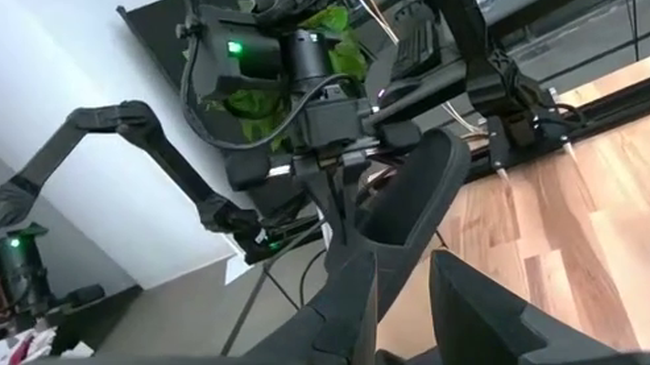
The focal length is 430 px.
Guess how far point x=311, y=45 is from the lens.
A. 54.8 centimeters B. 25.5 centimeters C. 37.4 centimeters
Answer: C. 37.4 centimeters
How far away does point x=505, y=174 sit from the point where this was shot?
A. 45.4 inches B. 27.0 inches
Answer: B. 27.0 inches
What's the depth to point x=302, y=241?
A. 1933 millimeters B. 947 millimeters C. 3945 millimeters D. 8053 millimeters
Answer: B. 947 millimeters
